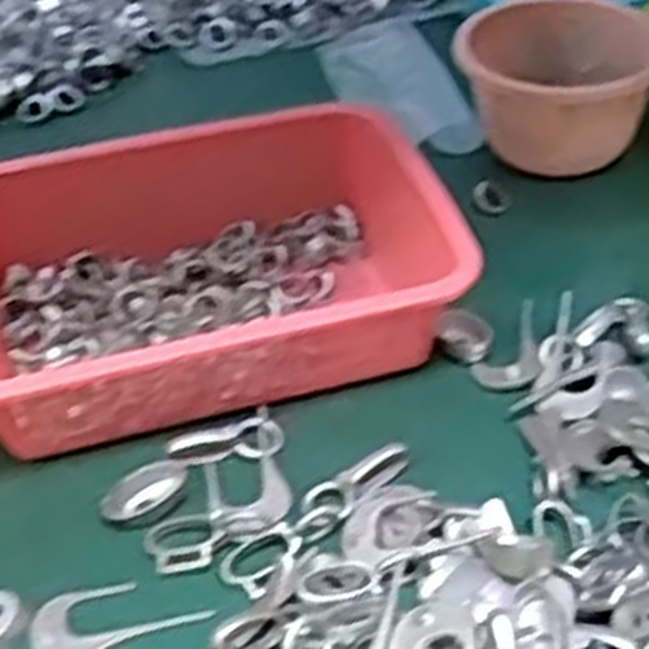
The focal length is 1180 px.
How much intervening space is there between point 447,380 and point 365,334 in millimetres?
56

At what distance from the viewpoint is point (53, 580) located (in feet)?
1.991

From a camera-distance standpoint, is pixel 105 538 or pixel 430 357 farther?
pixel 430 357

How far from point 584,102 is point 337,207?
185mm

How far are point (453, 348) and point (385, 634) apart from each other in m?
0.230

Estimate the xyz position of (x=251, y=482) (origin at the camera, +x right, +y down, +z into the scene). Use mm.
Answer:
(-39, 86, 646)

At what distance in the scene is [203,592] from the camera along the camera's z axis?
59.1 cm

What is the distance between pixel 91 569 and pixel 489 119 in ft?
1.511

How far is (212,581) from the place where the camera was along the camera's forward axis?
59.5 cm

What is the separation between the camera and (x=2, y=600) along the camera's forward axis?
1.913 ft

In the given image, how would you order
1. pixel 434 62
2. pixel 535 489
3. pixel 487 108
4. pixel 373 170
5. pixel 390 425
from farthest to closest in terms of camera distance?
pixel 434 62 → pixel 487 108 → pixel 373 170 → pixel 390 425 → pixel 535 489

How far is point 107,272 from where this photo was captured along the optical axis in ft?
2.580

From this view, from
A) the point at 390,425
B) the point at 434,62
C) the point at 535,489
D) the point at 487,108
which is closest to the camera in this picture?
the point at 535,489

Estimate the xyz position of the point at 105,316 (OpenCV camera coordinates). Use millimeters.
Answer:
(-135, -5, 754)

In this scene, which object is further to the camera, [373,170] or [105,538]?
[373,170]

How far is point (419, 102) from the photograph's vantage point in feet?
3.272

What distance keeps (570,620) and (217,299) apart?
1.093ft

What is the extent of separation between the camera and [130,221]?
0.808 meters

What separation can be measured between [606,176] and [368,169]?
187 mm

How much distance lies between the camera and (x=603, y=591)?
0.533 m

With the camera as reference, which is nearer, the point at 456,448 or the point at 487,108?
the point at 456,448

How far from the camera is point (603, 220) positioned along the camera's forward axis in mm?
834

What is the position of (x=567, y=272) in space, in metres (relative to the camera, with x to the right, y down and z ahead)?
(0.168, -0.036, 0.809)
